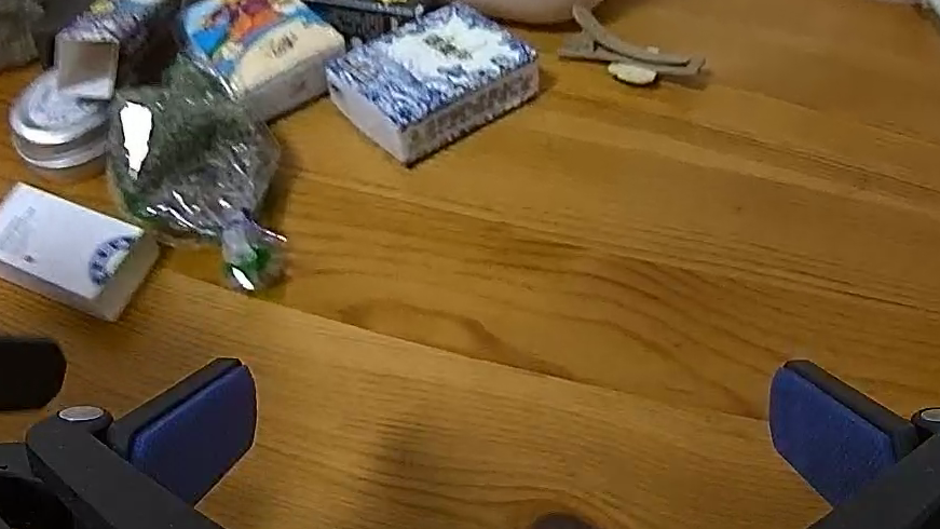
Input: Moving the hair clip the least distance sideways to touch a side border, which border, right or left, would it touch?
Output: Right
Input: Want the white box located at 63,247 farther from the image centre? Push it from which side, left or right?
Output: Right
